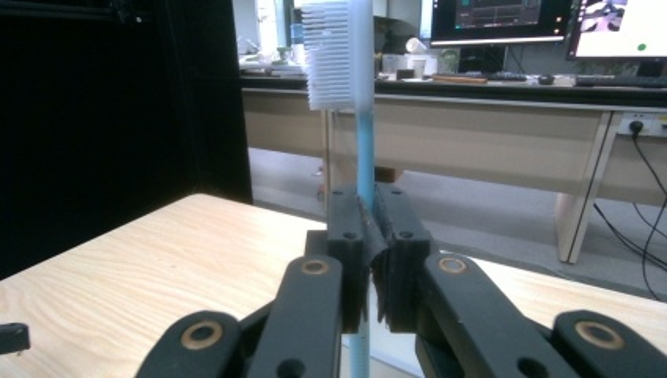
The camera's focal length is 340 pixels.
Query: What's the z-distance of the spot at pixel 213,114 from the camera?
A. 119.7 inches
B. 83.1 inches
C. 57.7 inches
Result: C. 57.7 inches
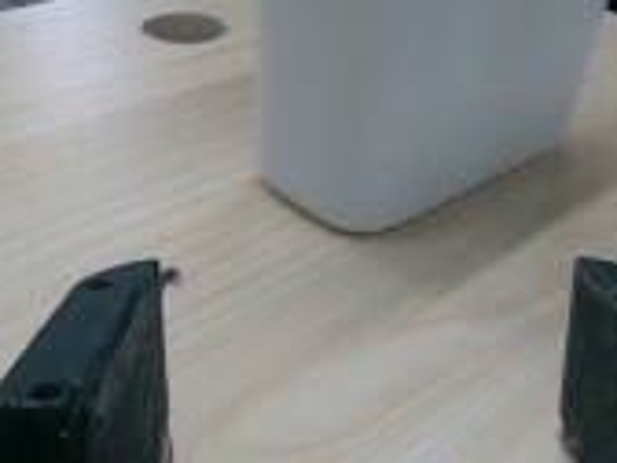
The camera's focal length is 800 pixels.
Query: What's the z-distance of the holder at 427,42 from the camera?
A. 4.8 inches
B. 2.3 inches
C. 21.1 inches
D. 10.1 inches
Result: D. 10.1 inches
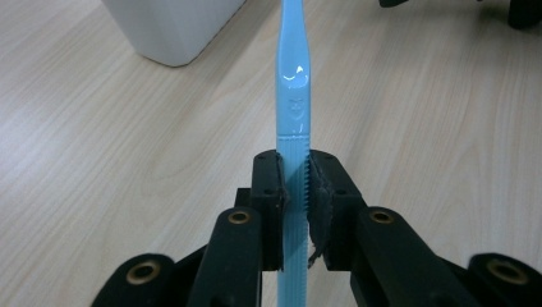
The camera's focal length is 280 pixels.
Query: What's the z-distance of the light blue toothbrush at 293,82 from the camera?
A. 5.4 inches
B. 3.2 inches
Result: B. 3.2 inches
